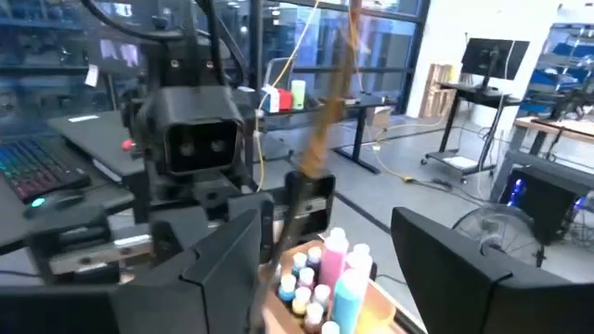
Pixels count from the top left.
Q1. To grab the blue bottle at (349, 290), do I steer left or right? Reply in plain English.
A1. To reach the blue bottle at (349, 290), the hand has to go right.

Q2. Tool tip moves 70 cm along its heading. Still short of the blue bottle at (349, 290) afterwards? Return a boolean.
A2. False

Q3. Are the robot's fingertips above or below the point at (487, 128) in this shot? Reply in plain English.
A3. In the shot, the robot's fingertips are below the point at (487, 128).

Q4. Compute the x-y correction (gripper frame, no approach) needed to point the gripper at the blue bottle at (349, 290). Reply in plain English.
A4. To line the gripper up with the blue bottle at (349, 290) in its own frame, it should move 6.9 cm right and 31.7 cm down.

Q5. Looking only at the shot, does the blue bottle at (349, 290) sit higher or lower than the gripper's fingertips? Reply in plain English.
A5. The blue bottle at (349, 290) is lower in the shot.

